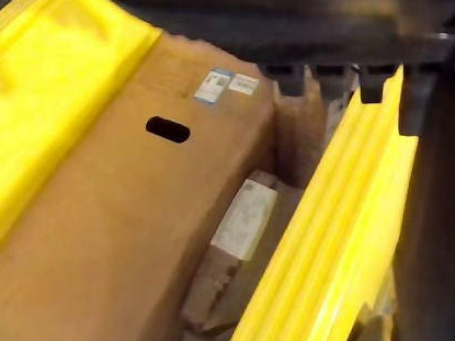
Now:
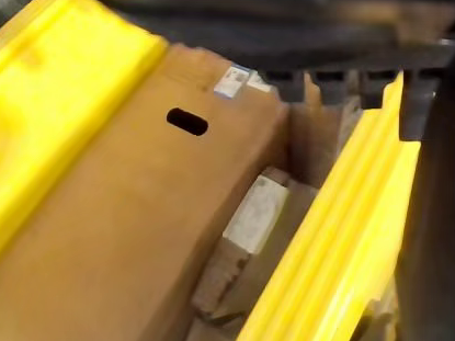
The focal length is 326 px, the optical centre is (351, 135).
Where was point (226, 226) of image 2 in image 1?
[214, 233]
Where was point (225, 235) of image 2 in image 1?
[213, 242]
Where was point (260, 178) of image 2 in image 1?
[247, 182]
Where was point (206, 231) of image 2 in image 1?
[193, 240]
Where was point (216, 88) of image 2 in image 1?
[196, 94]
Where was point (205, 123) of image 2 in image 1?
[187, 130]
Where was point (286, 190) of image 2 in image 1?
[275, 193]
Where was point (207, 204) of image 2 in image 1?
[193, 212]
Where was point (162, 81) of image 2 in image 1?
[140, 90]
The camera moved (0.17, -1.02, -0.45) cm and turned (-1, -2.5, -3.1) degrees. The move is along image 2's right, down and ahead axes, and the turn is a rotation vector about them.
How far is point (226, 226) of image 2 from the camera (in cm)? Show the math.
Same point in image 1: (214, 233)
Lens distortion: small
With the camera's turn undone = (214, 233) rotated by (1, 2.5, 3.1) degrees = (226, 218)
Disparity in y = 218 − 226 = -8 px, too small to triangulate
Depth by eye ≈ 39.5 cm
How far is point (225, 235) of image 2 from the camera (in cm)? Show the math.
Same point in image 1: (213, 242)
Lens distortion: small
With the camera's turn undone = (213, 242) rotated by (1, 2.5, 3.1) degrees = (225, 227)
Disparity in y = 227 − 235 = -8 px, too small to triangulate
Depth by eye ≈ 38.3 cm
